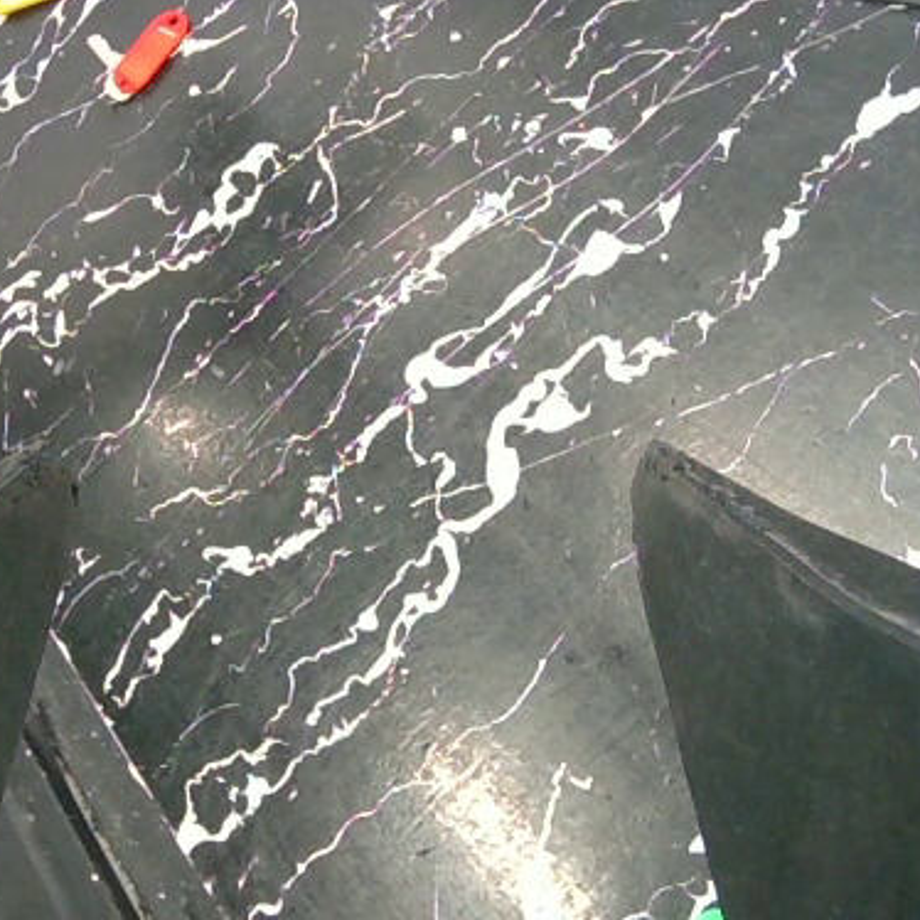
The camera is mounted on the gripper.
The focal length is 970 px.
Report the distance the red plastic tag lies ahead of the fingertips along the gripper's heading.
[1] 6.7 in
[2] 13.1 in
2
Find the left/right offset of the red plastic tag relative to the tips of the gripper.
[1] 3.8 in to the left
[2] 3.8 in to the right
1
